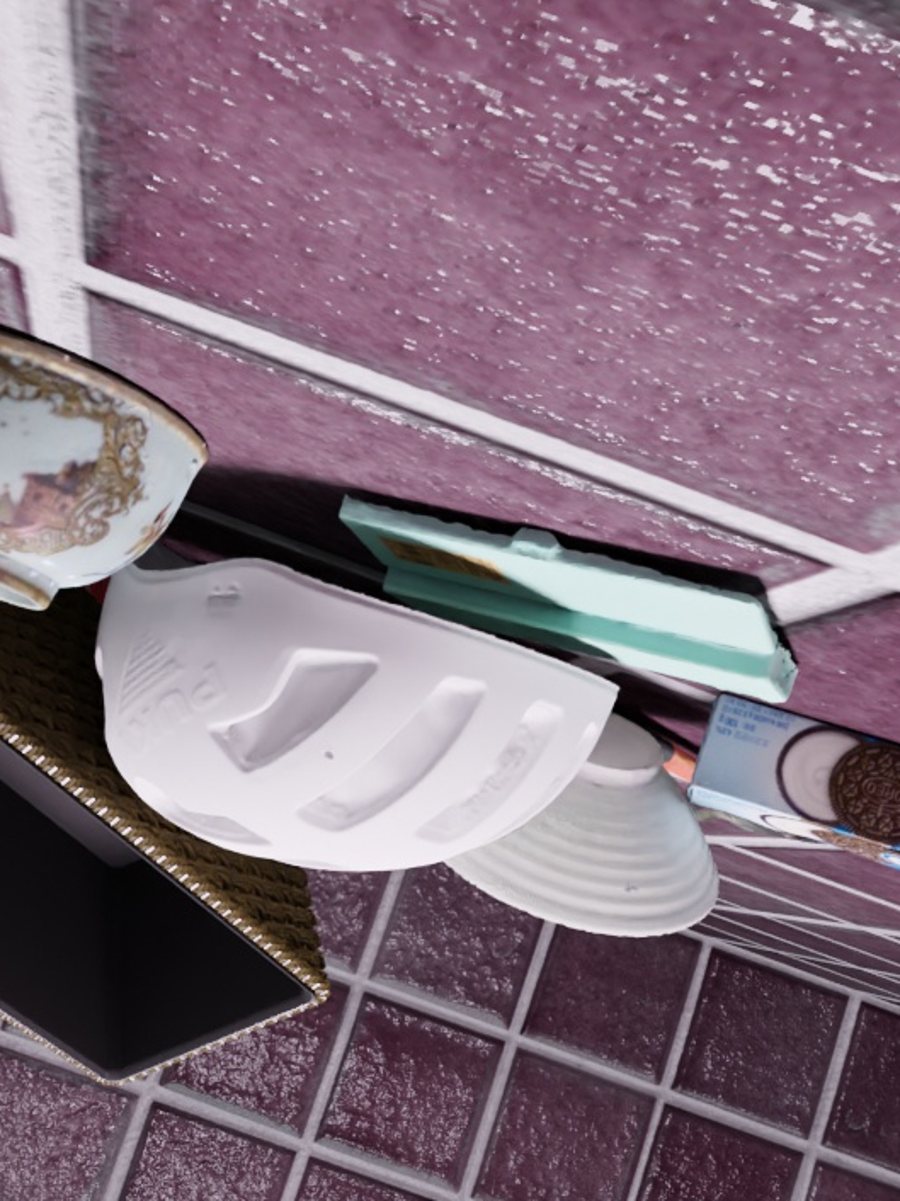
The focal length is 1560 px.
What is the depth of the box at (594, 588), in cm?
69.8
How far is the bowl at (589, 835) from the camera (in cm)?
86.9
